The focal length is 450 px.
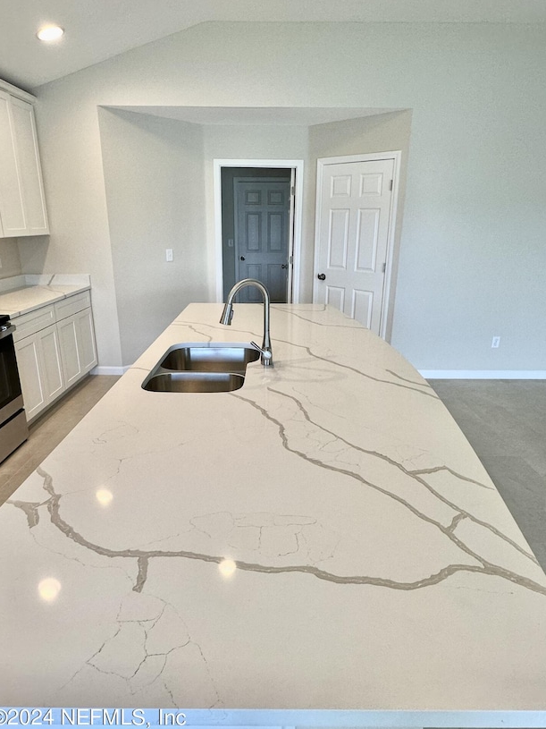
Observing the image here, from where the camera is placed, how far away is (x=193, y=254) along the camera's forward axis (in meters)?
4.76

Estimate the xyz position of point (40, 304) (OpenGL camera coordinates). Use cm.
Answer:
(-166, 43, -325)

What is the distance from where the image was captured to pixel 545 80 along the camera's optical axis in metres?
3.69

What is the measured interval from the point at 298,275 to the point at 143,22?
251cm

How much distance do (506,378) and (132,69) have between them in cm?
428

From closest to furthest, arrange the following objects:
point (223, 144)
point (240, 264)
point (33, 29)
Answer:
point (33, 29), point (223, 144), point (240, 264)

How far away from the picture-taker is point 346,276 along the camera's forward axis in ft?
14.8

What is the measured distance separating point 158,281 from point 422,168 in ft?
8.56

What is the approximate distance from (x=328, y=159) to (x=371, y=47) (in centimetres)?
99

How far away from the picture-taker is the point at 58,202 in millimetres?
3936

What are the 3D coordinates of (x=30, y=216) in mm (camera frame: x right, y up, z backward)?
(-1953, 1195, -3681)

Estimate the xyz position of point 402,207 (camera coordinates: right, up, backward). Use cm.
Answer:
(113, 136, -395)

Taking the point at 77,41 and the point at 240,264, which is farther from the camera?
the point at 240,264

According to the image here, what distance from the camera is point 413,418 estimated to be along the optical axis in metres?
1.40

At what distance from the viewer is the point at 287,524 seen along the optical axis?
0.89m

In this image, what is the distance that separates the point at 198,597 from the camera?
724 mm

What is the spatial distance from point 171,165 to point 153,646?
175 inches

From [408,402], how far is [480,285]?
3134mm

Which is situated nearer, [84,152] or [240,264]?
[84,152]

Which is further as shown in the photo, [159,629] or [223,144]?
[223,144]

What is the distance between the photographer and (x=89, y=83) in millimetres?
3682

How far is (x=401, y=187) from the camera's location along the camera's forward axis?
3.91 meters

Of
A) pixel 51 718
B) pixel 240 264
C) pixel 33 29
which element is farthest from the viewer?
pixel 240 264
